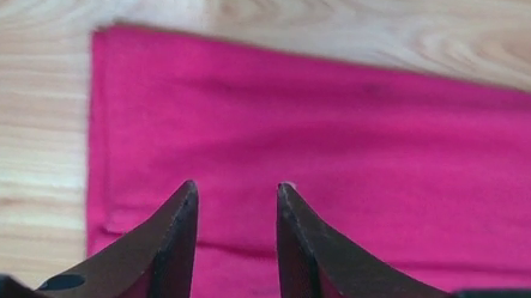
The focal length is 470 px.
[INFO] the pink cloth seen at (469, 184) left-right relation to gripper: right
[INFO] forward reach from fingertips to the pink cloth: 8.1 cm
